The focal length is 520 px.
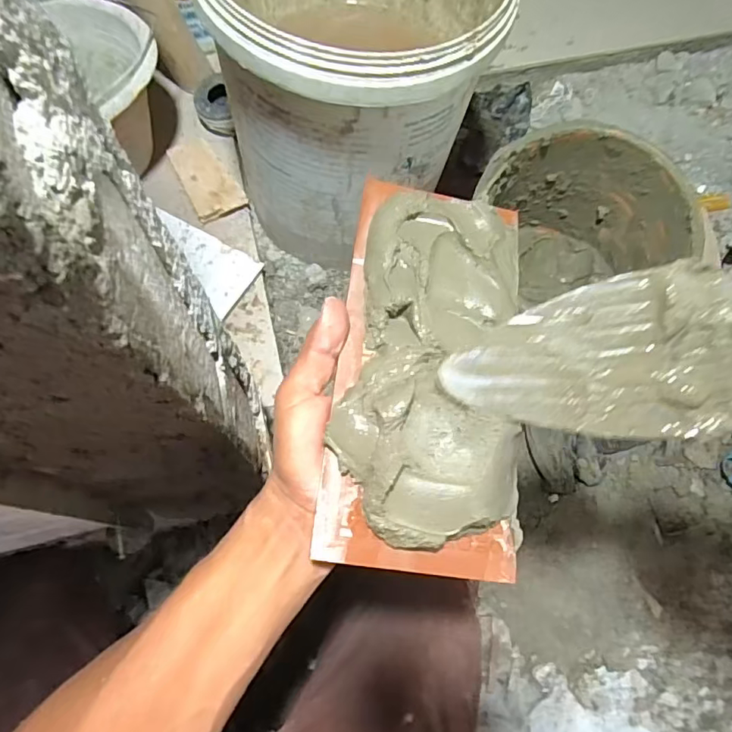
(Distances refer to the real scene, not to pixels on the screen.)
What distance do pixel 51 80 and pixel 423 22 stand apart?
0.61 metres

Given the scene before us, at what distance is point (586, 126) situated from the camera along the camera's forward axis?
0.66m

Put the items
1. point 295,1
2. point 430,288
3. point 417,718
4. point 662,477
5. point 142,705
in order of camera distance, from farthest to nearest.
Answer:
point 662,477
point 295,1
point 417,718
point 430,288
point 142,705

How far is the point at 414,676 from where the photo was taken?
47.6cm

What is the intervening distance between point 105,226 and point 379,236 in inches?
6.91

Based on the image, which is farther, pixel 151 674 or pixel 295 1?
pixel 295 1

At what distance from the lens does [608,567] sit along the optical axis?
69.3cm

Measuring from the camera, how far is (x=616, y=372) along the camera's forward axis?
0.902 ft

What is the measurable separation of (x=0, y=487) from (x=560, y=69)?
1029 mm

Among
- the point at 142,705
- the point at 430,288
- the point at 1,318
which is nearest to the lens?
the point at 1,318

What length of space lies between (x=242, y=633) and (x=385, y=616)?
11.45 inches

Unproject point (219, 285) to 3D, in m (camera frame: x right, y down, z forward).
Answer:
(-0.201, -0.111, 0.711)

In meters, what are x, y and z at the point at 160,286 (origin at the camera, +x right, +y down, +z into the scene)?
(-0.108, -0.042, 0.271)

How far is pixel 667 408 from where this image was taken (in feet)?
0.88

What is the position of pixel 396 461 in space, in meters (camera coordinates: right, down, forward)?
(0.016, 0.050, 0.269)

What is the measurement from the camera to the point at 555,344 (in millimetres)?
278

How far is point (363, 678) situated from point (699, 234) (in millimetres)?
626

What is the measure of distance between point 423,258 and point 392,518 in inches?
6.30

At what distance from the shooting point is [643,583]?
27.48 inches

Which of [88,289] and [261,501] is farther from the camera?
[261,501]

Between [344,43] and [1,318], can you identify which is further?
[344,43]

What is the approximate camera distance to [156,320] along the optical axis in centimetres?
24.9

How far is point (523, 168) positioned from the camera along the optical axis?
0.68m
